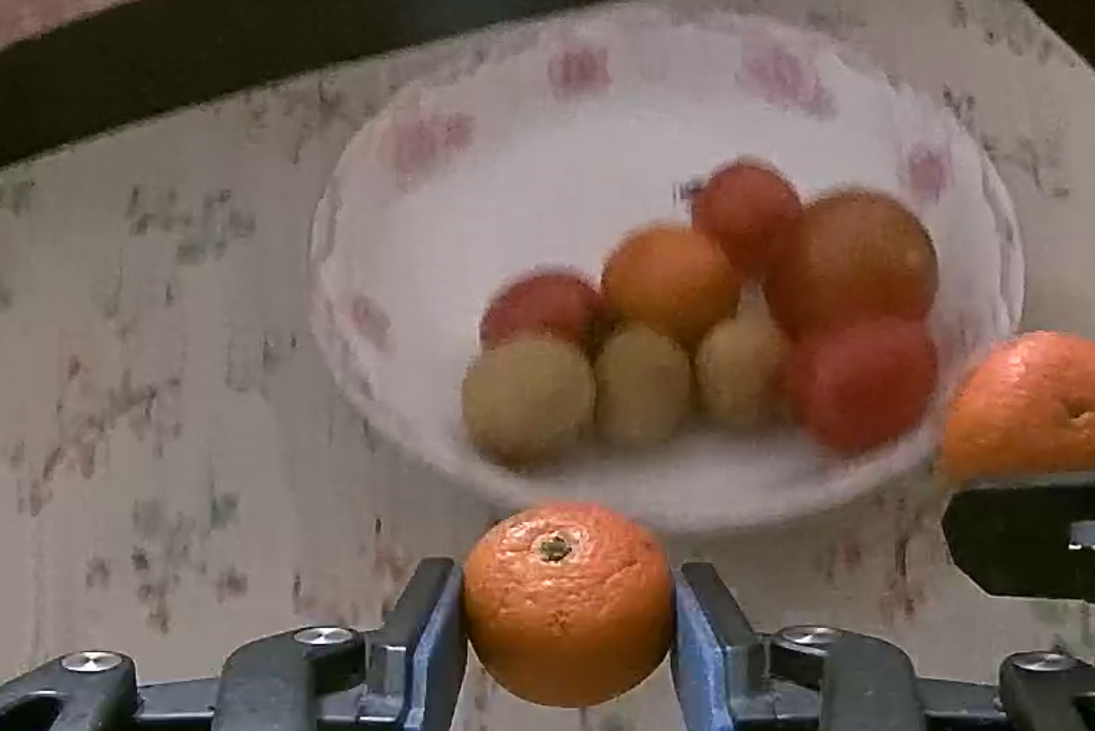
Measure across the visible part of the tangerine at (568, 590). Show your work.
Actual size ≈ 2.9 cm
Opposite edges: (568, 502), (568, 705)
Apparent size = 705 − 502 = 203 px
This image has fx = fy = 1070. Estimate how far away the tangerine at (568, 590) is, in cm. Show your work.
Distance = focal length × actual size / apparent size = 1070 × 2.9 / 203 = 15.3 cm
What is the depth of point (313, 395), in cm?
27.8
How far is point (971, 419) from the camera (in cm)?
16.1
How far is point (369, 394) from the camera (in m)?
0.24
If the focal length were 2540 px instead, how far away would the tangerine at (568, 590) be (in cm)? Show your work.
Distance = focal length × actual size / apparent size = 2540 × 2.9 / 203 = 36.3 cm
